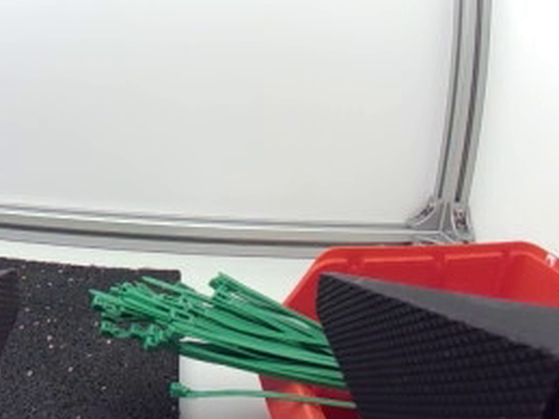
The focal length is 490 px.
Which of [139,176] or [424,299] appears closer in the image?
[424,299]

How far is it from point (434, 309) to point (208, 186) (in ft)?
1.859

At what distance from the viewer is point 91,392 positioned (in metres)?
0.312

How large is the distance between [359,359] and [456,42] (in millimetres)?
617

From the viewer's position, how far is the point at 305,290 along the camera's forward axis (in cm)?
33.1

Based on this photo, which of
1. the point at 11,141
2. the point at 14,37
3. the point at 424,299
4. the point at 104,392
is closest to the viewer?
the point at 424,299

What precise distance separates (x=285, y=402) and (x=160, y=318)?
8.7cm

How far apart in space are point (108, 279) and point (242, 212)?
0.224 m

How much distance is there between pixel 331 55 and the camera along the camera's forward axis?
607 millimetres

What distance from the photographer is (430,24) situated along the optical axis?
618 mm

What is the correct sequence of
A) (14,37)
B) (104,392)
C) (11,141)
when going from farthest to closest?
(11,141) → (14,37) → (104,392)

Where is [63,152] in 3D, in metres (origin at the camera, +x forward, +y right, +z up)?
(0.580, -0.274, 0.071)

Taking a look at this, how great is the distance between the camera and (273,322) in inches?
12.29

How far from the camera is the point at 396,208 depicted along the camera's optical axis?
690mm

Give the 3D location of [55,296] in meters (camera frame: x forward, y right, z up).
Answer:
(0.424, -0.208, -0.087)

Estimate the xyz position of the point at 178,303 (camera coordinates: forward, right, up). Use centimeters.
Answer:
(28.2, -5.8, -5.6)

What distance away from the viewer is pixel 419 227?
666 millimetres

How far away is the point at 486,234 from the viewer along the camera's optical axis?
1.986 ft

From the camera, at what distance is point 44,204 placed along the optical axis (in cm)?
59.2

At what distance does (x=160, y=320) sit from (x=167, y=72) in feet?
1.291

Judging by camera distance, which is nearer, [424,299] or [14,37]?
[424,299]

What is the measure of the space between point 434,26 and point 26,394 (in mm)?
633

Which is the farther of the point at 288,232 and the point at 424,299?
the point at 288,232
